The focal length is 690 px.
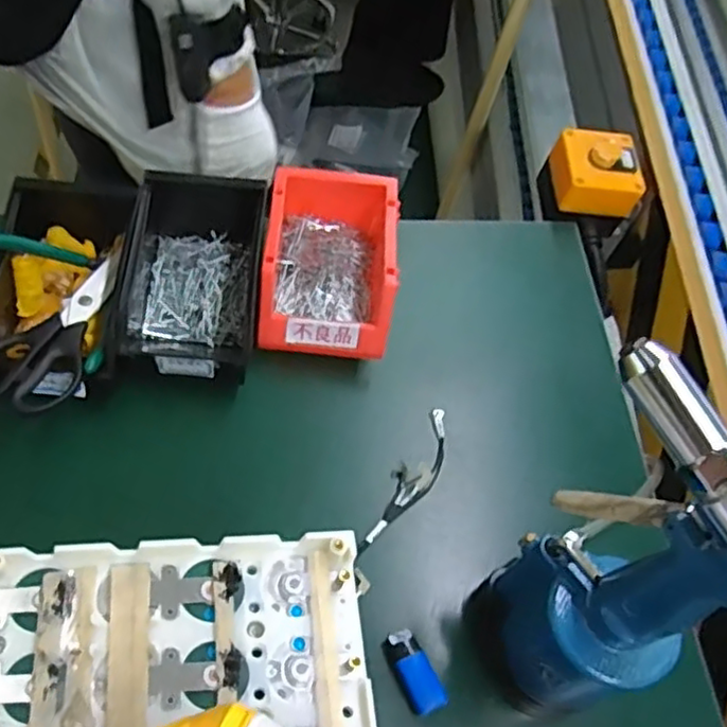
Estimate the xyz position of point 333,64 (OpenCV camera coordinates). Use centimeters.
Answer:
(-7.9, -62.8, 159.4)

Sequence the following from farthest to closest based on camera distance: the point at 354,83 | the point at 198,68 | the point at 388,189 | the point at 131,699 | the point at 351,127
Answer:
the point at 354,83, the point at 351,127, the point at 198,68, the point at 388,189, the point at 131,699

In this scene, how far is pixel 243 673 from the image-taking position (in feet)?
1.030

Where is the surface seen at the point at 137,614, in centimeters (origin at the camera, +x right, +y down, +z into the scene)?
(-11.3, 12.4, 31.9)

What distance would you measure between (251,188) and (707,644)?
1.745ft

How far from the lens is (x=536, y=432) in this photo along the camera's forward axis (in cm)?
61.1

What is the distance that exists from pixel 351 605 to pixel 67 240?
1.410 feet

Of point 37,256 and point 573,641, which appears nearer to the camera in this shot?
point 573,641

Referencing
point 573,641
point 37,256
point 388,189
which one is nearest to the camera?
point 573,641

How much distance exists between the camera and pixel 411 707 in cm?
45.9

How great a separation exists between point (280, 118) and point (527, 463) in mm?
1225

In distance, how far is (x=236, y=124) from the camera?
2.610ft

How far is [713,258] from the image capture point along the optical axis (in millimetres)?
753

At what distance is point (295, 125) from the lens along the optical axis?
5.279ft

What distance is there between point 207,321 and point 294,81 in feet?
3.675

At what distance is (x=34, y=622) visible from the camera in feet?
1.022

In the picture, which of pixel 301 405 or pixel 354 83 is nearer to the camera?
pixel 301 405

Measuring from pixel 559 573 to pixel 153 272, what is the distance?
0.421m

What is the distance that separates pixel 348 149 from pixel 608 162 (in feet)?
3.258

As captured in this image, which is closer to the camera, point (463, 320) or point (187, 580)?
point (187, 580)

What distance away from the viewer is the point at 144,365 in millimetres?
552

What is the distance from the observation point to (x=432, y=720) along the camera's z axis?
0.458 metres

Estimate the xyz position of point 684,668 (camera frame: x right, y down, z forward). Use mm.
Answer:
(235, 228, 521)
